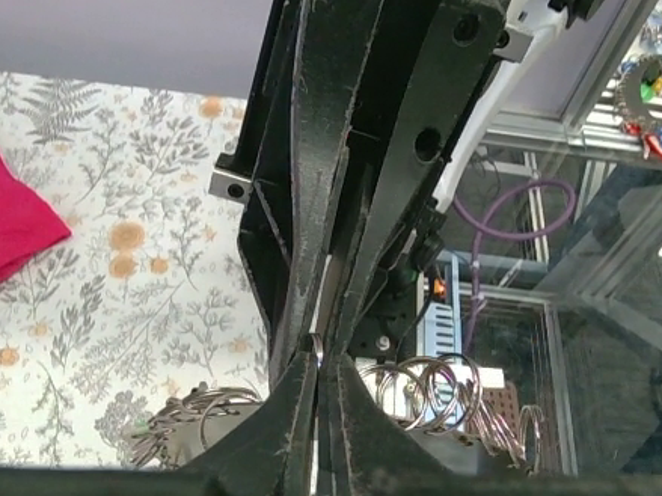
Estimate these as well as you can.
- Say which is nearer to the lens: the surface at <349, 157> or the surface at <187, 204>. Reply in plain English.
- The surface at <349, 157> is closest.
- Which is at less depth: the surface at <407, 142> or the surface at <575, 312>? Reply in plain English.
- Should be the surface at <407, 142>.
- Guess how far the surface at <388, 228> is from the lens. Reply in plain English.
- 16.5 cm, roughly.
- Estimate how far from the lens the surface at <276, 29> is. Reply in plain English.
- Around 18.7 cm.
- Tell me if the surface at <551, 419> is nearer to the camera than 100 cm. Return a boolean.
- True
